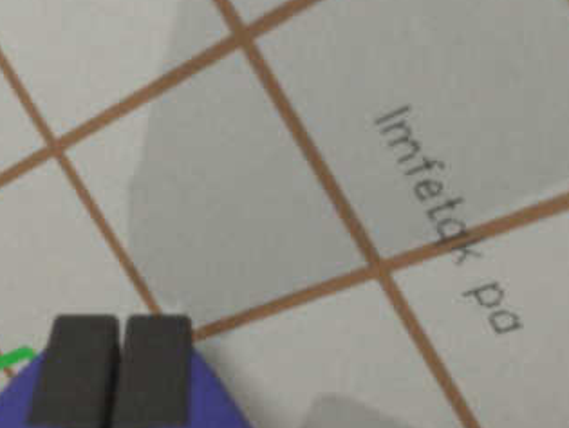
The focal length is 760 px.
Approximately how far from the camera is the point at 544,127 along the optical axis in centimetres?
9.5

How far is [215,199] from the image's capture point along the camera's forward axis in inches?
4.39

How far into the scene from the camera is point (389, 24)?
0.094 m

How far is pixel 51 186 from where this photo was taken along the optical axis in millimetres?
119

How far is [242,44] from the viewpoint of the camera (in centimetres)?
10.0
